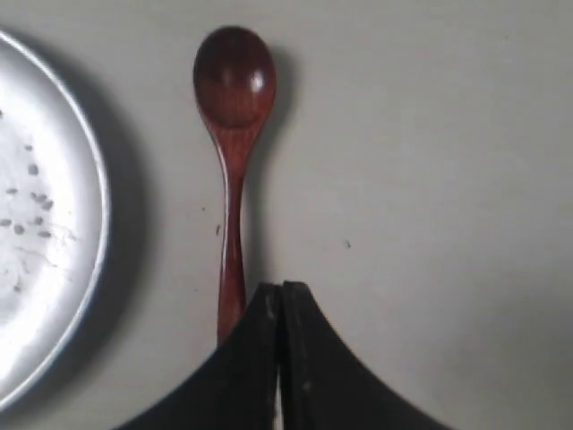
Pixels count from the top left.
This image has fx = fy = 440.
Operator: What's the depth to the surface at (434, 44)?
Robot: About 23.9 cm.
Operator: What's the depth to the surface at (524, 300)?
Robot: About 23.0 cm.
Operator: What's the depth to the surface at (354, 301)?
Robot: About 22.1 cm.
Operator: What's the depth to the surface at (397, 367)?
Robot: About 22.0 cm.
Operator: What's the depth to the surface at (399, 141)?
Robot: About 23.1 cm.
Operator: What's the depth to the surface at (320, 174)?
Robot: About 22.5 cm.
